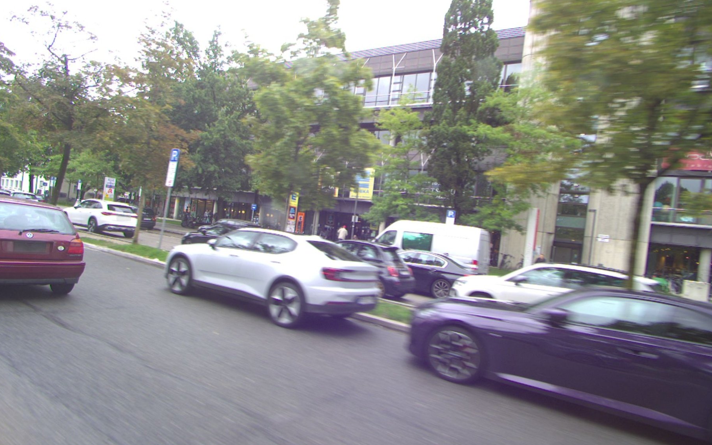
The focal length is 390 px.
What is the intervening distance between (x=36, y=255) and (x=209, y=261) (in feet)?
8.62

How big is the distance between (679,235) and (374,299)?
2808 cm

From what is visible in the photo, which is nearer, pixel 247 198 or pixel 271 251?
pixel 271 251

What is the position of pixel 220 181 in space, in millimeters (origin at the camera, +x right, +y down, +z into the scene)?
(-10466, -2994, 29898)

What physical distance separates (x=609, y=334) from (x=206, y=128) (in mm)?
29267

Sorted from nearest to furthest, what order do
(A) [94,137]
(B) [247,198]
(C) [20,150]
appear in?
(A) [94,137]
(C) [20,150]
(B) [247,198]

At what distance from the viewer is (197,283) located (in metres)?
7.22

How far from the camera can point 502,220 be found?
73.7 ft

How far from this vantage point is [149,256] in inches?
484

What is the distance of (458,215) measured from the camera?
25749 millimetres

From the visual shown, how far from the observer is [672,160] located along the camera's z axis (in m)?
5.91

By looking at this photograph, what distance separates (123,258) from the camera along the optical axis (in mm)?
11913

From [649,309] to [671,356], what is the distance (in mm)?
1184

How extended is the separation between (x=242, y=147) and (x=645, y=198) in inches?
1116

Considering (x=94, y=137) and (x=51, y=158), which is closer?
(x=94, y=137)

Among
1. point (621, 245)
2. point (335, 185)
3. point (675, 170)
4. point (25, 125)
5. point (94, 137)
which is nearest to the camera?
point (675, 170)

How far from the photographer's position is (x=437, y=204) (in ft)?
89.2

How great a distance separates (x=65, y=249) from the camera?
5194 millimetres

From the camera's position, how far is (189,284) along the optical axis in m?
7.37

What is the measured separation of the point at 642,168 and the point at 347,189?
6.14 m

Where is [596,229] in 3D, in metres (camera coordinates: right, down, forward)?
(16.57, 0.48, 26.57)

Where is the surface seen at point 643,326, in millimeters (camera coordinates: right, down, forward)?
(3675, 1281, 4896)

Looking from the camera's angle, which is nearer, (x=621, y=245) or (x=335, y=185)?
(x=335, y=185)
